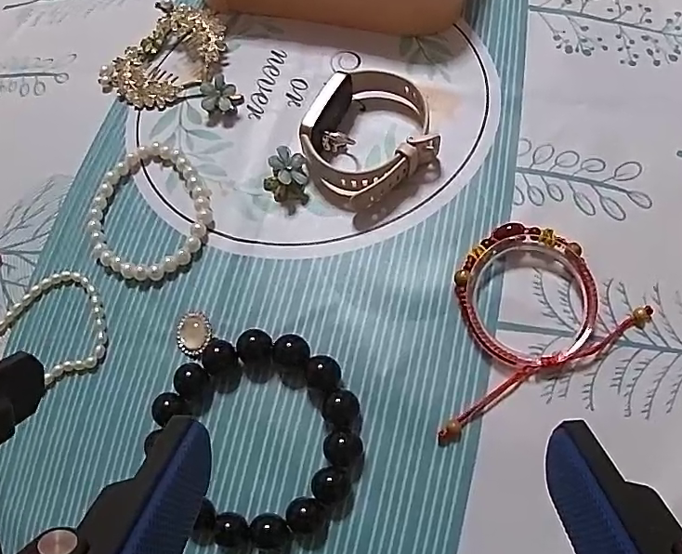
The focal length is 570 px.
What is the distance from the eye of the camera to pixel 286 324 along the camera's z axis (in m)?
0.245

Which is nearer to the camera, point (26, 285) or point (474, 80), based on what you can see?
point (26, 285)

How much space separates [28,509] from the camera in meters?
0.220

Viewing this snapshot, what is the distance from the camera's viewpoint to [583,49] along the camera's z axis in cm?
29.4

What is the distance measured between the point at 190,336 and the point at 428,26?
21.2 cm

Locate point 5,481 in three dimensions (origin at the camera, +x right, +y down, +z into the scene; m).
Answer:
(-0.162, 0.096, 0.226)

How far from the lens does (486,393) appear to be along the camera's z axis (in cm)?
22.4

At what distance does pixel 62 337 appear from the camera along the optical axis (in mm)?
253

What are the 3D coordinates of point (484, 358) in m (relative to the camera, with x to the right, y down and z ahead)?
(0.059, 0.034, 0.230)

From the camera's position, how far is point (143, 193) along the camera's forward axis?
282 mm

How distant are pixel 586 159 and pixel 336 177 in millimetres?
126

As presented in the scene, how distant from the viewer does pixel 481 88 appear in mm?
288

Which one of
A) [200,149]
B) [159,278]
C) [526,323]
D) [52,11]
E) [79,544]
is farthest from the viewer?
[52,11]

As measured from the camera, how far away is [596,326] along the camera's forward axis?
0.751 feet

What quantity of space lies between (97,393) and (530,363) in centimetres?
19.0

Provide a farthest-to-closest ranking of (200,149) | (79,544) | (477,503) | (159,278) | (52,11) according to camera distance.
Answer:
(52,11), (200,149), (159,278), (477,503), (79,544)

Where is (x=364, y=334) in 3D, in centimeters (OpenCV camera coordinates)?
(1.0, 2.4, 23.9)

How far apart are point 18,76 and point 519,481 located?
395 mm

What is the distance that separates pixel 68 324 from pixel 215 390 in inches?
3.40

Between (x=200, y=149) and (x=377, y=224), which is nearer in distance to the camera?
(x=377, y=224)

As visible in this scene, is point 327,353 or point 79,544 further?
point 327,353

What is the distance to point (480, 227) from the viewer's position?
0.836 feet

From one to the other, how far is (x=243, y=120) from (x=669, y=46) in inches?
10.38
